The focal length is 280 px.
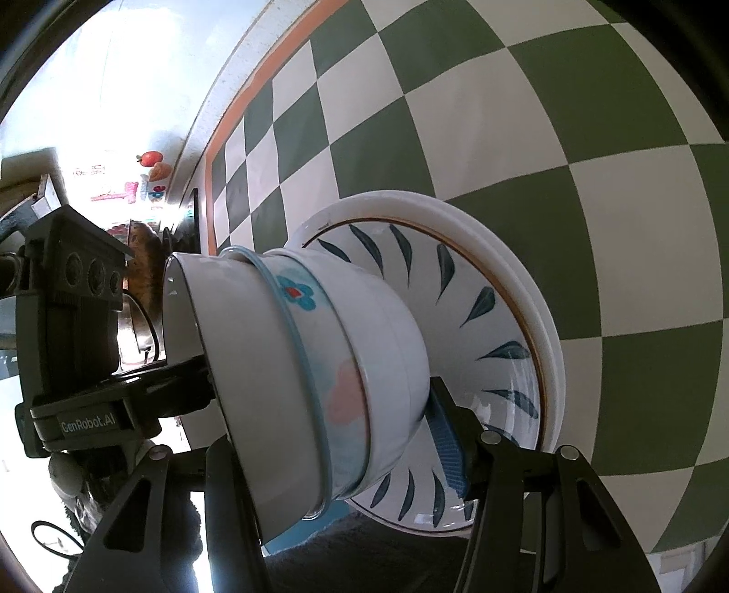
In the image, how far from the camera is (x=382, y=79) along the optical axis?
0.474 feet

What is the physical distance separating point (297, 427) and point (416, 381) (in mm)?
47

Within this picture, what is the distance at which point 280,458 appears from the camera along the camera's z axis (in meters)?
0.065

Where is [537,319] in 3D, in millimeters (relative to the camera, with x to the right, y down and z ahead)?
(58, 3, 81)

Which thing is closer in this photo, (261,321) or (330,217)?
(261,321)

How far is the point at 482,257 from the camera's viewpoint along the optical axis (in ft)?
0.297

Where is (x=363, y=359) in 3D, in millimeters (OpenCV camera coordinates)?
(0, 15, 85)

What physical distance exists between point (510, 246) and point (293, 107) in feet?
0.777

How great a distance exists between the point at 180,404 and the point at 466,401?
0.386 feet

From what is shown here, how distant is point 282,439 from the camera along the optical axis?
0.066m

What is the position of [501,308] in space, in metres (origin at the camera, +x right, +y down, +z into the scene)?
(0.051, 0.000, 0.094)

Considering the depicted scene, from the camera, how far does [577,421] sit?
0.103 meters

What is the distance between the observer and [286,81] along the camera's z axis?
8.61 inches

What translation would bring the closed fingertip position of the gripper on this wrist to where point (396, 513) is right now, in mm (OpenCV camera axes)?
(21, 96, 18)

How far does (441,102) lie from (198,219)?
1.707 feet

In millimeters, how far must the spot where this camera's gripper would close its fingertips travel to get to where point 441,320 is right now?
47

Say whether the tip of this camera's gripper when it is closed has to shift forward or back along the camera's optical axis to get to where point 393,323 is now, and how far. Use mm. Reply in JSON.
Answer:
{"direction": "back", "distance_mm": 30}

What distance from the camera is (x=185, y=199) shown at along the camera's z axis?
0.565 m

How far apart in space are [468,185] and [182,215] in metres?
0.706

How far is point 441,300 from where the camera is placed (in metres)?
0.116

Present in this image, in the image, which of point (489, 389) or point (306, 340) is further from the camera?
point (489, 389)

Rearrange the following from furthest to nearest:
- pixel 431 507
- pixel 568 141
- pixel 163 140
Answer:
1. pixel 163 140
2. pixel 431 507
3. pixel 568 141

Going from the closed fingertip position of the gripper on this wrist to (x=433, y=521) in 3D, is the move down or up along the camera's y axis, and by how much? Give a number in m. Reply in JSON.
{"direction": "down", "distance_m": 0.088}

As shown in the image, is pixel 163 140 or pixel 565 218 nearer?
pixel 565 218

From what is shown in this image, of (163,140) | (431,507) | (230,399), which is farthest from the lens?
(163,140)

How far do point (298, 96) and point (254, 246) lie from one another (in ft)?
0.562

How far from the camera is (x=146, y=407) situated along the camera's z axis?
67mm
